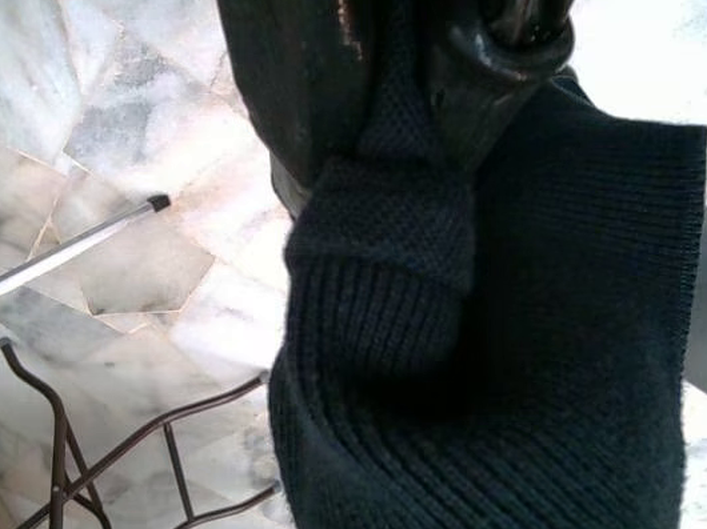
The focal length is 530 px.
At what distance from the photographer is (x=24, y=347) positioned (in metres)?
1.18

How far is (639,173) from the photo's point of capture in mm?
89

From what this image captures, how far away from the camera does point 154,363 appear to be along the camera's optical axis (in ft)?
3.91

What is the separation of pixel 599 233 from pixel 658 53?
87.8 cm

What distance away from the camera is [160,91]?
33.27 inches

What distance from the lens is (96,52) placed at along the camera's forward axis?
81.4 cm

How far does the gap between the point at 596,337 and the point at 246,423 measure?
1.31 m

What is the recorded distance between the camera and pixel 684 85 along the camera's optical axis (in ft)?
2.67

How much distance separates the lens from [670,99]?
2.714 feet

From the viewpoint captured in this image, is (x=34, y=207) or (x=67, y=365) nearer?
(x=34, y=207)

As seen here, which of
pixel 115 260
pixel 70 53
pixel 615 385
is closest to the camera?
pixel 615 385

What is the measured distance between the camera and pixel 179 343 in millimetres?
1153

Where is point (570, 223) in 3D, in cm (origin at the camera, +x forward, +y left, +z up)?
(8.0, -3.2, 0.6)

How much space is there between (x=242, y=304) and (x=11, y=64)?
0.57m

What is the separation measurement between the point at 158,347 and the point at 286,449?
1177 mm

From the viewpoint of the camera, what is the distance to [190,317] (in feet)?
3.64

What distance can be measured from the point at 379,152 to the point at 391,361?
0.03 metres

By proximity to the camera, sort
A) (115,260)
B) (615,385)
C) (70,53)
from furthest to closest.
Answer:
(115,260), (70,53), (615,385)

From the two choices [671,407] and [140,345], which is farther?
[140,345]

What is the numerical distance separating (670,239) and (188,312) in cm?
109.7

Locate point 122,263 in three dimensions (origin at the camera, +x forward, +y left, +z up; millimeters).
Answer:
(1040, 460, 2)

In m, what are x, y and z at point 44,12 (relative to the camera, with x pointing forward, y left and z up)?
(0.788, 0.469, 0.383)
